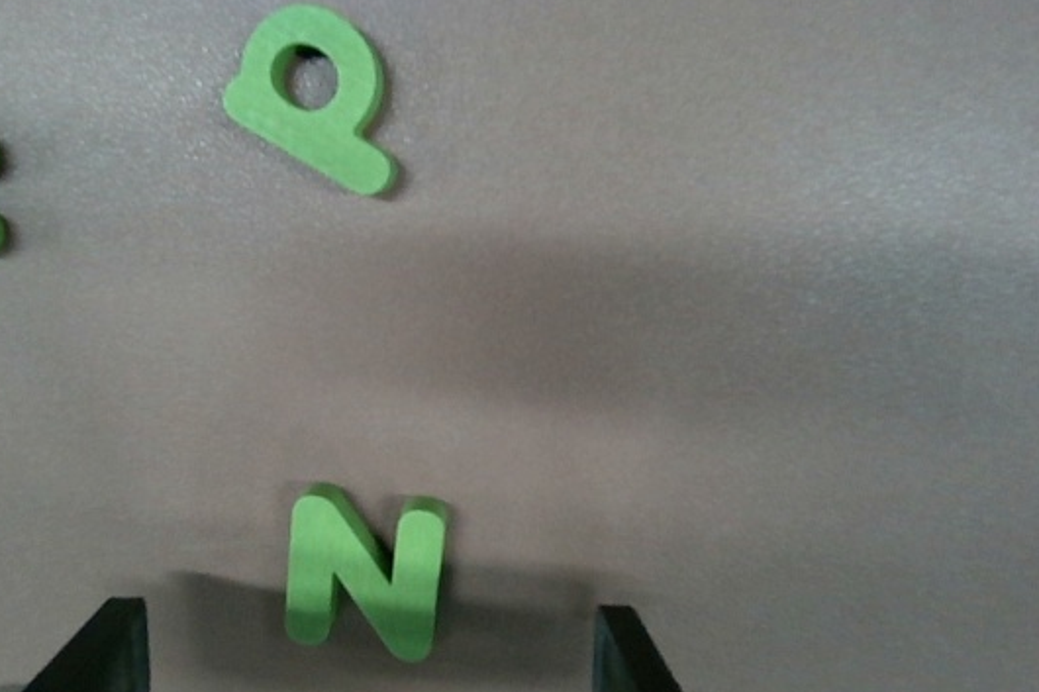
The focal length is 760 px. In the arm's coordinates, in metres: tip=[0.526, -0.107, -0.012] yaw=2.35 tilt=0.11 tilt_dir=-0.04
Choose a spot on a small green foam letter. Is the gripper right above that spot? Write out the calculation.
Small green foam letter: at (338, 551)
Spot straight below the gripper: (372, 640)
Error right in the picture ~ -0.004 m
Error up in the picture ~ 0.027 m
Picture right, in the arm's axes = (cos(yaw), sin(yaw)) = (cos(2.35), sin(2.35)) = (-0.703, 0.711)
Picture up, in the arm's axes = (-sin(yaw), cos(yaw)) = (-0.711, -0.703)
Move = error right * picture right + error up * picture up = -0.004 * (-0.703, 0.711) + 0.027 * (-0.711, -0.703) = (-0.016, -0.022) m
Goal = tip + move = (0.526, -0.107) + (-0.016, -0.022) = (0.510, -0.129) m
Length of the move = sqrt((-0.016)**2 + (-0.022)**2) = 0.027 m
Lined up (within 0.02 m)? 0.027 >= 0.02, so no
